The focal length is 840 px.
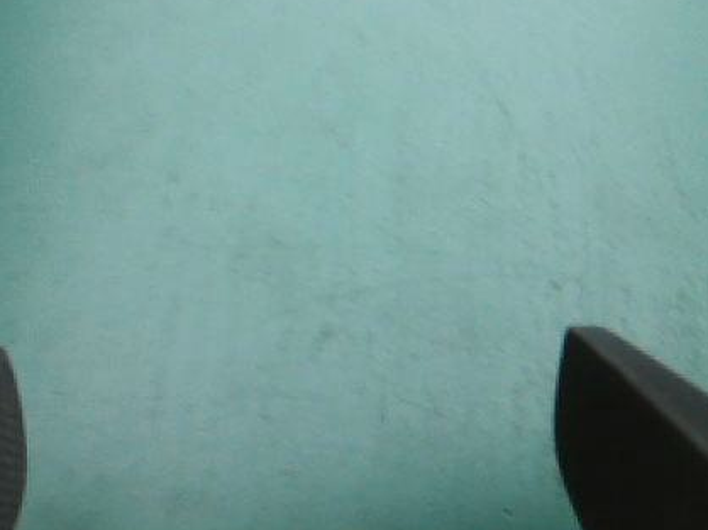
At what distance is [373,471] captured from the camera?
262 millimetres

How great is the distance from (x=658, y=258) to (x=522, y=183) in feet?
0.207

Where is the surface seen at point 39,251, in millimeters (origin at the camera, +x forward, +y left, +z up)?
(237, 91, 4)

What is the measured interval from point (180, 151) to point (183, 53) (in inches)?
1.55

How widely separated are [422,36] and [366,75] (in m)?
0.036

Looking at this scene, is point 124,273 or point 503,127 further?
point 503,127

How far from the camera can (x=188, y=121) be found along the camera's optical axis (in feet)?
0.912

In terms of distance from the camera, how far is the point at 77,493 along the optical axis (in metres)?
0.220

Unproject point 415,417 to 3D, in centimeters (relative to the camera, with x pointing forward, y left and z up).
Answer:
(27.6, -1.9, -4.8)

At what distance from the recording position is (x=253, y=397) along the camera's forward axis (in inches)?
9.88

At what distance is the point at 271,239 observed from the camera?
0.909 ft

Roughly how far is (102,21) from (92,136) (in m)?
0.045

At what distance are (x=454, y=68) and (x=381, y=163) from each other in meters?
0.061

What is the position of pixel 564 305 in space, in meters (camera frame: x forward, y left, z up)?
(0.324, -0.078, -0.014)

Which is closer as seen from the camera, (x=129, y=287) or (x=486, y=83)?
(x=129, y=287)

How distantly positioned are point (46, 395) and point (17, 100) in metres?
0.091

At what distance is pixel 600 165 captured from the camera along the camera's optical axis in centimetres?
35.5

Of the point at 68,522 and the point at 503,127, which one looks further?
the point at 503,127

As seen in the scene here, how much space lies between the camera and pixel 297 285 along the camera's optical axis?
0.274 m

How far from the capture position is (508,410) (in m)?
0.293

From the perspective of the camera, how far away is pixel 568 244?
336mm
